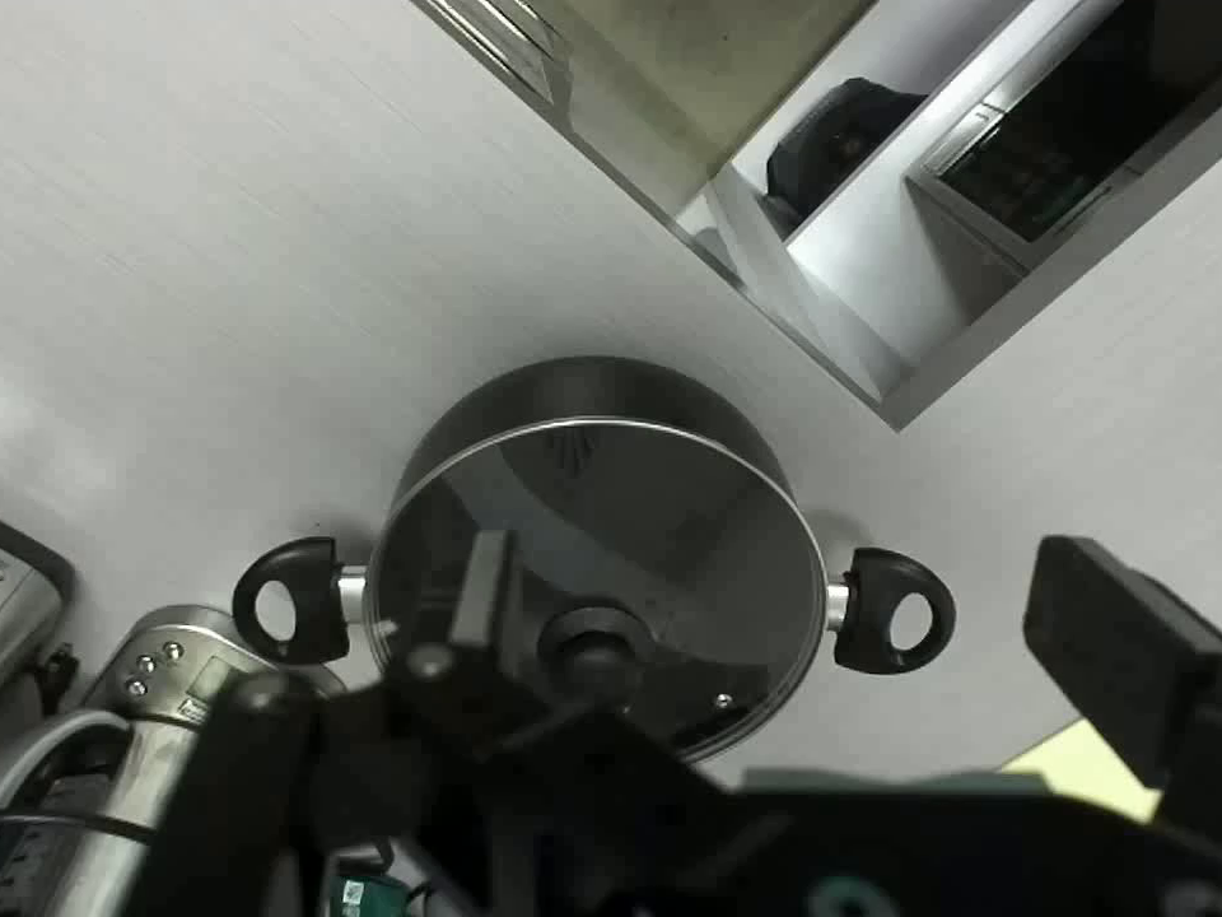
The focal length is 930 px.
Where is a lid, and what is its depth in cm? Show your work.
Location: (665, 615)
Edges: (400, 504), (819, 636)
Size in the image = sqrt((819 - 400)^2 + (636 - 504)^2) = 439 px
True size: about 23.4 cm
Depth = focal length * true size / size in the image = 930 * 23.4 / 439 = 49.6 cm
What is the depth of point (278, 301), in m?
0.525
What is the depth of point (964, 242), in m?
0.942
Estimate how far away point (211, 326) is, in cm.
53.4
